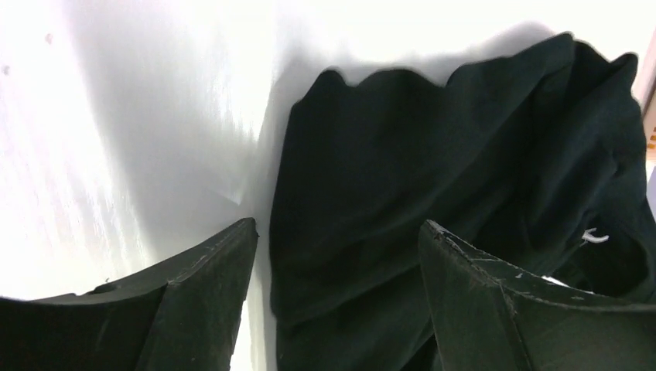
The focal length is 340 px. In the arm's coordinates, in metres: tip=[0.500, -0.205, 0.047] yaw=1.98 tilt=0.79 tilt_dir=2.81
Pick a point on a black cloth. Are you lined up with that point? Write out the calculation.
Black cloth: at (433, 178)
Spot straight below the gripper: (327, 224)
Gap right in the image ~ 0.058 m
Gap up in the image ~ 0.015 m
Image right, in the arm's axes = (cos(yaw), sin(yaw)) = (cos(1.98), sin(1.98)) = (-0.398, 0.917)
Image up, in the arm's axes = (-sin(yaw), cos(yaw)) = (-0.917, -0.398)
Move = gap right * image right + gap up * image up = 0.058 * (-0.398, 0.917) + 0.015 * (-0.917, -0.398) = (-0.037, 0.047) m
Goal = tip + move = (0.500, -0.205) + (-0.037, 0.047) = (0.463, -0.158) m
Distance to move = sqrt((-0.037)**2 + 0.047**2) = 0.060 m
Lined up (within 0.02 m)? 0.060 >= 0.02, so no
